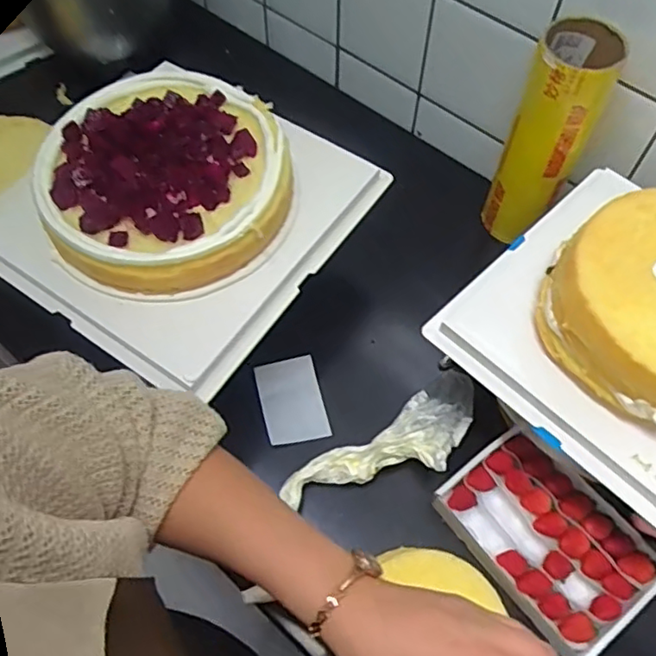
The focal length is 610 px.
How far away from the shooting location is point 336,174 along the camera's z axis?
0.673 metres

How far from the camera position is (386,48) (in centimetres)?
102.4

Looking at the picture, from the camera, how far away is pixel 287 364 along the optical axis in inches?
27.80

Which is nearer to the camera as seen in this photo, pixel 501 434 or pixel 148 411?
pixel 148 411

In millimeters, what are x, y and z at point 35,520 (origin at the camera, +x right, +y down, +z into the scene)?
(-120, 80, 253)

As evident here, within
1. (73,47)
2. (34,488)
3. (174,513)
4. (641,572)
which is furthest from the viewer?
(73,47)

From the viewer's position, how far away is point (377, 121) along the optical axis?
90.6 cm

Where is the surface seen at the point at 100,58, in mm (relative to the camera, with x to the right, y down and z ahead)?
(-338, -401, 914)

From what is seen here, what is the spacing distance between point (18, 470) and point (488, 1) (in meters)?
0.792

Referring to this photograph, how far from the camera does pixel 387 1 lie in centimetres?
90.7

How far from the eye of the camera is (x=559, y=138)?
0.637 m

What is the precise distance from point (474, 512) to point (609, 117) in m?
0.426

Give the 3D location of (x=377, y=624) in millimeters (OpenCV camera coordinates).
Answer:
(27, 164, 339)

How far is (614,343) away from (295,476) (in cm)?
33.0

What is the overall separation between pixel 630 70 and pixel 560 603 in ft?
1.647

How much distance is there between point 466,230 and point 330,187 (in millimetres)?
447

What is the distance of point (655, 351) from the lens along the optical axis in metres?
0.460

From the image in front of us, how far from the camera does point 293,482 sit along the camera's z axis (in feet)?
2.065

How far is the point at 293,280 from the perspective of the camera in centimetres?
60.3

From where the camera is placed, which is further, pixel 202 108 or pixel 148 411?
pixel 202 108

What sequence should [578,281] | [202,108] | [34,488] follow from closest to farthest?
1. [34,488]
2. [578,281]
3. [202,108]

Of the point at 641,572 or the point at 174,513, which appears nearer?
the point at 174,513

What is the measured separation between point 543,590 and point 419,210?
63.1 centimetres
